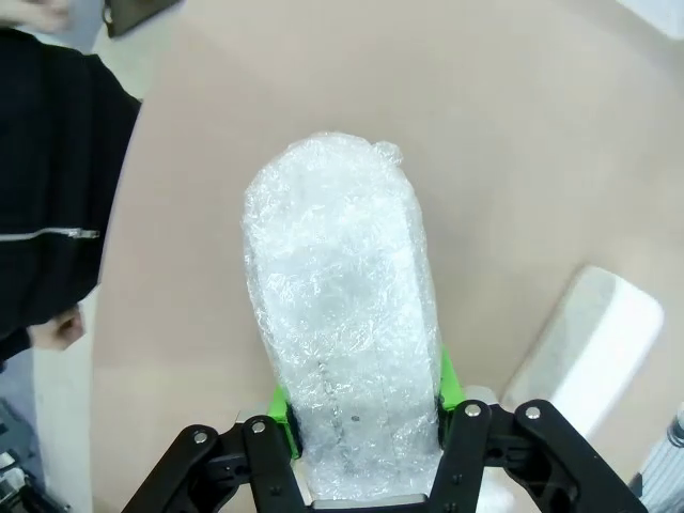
Operator: Using depth, how far is pixel (647, 374) from pixel (440, 27) in inches?
Robot: 14.1 in
Operator: So is pixel (440, 27) further from the camera than 20 in, would you say? True or false?
Robot: false
Operator: In this picture, how far from the camera is pixel (28, 371) in inches?
Robot: 55.9 in
Operator: Has pixel (647, 374) got more than 20 in of space between it and the camera? True or false?
Robot: false
Operator: Camera distance of pixel (558, 252) in inches?
Robot: 10.5 in
Operator: If I'm looking through this camera, how far away is pixel (305, 416) in inches?
Robot: 4.6 in
